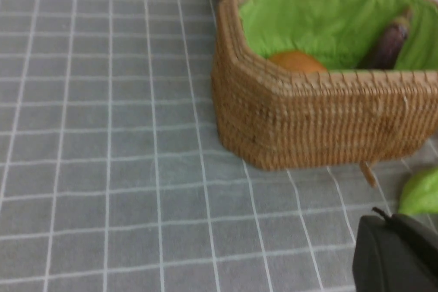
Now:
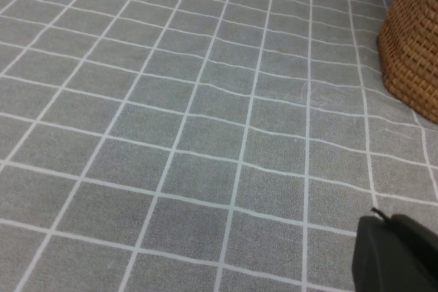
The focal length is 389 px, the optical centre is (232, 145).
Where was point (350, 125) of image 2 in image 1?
[193, 197]
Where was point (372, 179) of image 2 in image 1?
[214, 246]
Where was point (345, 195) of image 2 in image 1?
[193, 271]
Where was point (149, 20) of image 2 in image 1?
out of view
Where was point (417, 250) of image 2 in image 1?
on the gripper
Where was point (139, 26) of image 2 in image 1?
out of view
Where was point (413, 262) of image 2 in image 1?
on the gripper
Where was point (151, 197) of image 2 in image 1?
out of view
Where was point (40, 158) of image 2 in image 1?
out of view
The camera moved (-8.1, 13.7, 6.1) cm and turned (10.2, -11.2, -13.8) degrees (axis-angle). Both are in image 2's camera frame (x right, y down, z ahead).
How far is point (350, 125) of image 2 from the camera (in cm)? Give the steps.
Match in image 1: (193, 197)
Lens distortion: small
Without the rotation = (193, 197) rotated by (-10.2, 11.2, 13.8) degrees = (248, 267)
Shift in y = 267 - 125 = 142 px
Pixels from centre = 267 - 145 = 122 px
Depth = (focal length × move down - pixels from centre × move ahead) / shift = (389 × 13.7 - 122 × 6.1) / 142 = (5329.3 - 744.2) / 142 = 4585.1 / 142 = 32.3 cm
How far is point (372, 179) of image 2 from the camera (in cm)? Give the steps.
Match in image 1: (214, 246)
Lens distortion: small
Without the rotation = (214, 246) rotated by (-10.2, 11.2, 13.8) degrees = (257, 326)
Shift in y = 326 - 179 = 147 px
Pixels from centre = 326 - 145 = 181 px
Depth = (focal length × move down - pixels from centre × move ahead) / shift = (389 × 13.7 - 181 × 6.1) / 147 = (5329.3 - 1104.1) / 147 = 4225.2 / 147 = 28.7 cm
